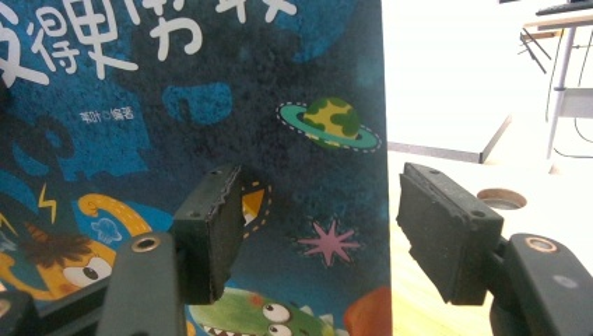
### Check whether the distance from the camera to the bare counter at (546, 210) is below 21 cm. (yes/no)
no

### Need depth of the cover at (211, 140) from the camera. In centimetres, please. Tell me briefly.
Roughly 11.7 cm from the viewpoint.

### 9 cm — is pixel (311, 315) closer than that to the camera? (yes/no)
no

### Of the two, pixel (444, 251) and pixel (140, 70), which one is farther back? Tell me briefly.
I think pixel (140, 70).

